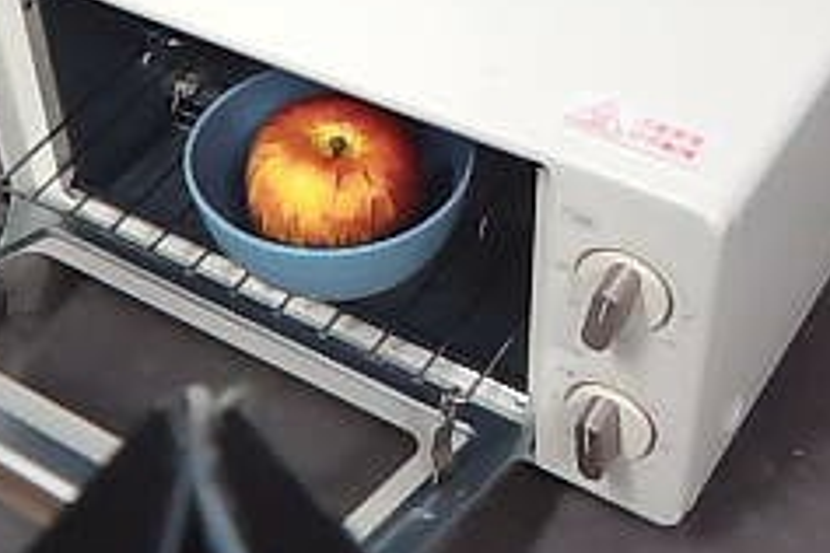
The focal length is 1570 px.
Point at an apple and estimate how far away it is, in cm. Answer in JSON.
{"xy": [330, 180], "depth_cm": 63.9}
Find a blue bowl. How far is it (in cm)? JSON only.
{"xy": [323, 271], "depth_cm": 64.1}
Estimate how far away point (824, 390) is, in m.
0.716
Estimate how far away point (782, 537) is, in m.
0.662
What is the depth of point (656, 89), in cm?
57.2
